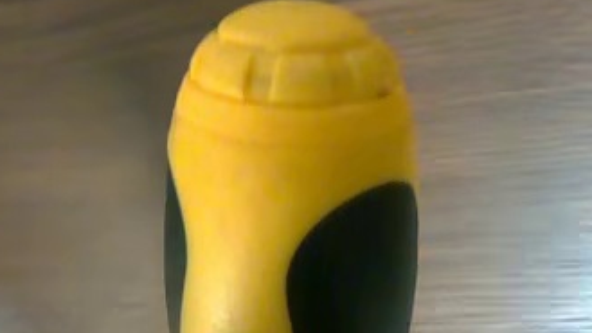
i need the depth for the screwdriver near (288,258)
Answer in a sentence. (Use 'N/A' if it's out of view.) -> The screwdriver near (288,258) lies at roughly 6.2 cm from the camera.
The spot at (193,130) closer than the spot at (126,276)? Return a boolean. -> True
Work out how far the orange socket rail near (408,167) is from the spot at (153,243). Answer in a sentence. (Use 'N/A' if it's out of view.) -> N/A
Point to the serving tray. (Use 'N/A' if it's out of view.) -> N/A
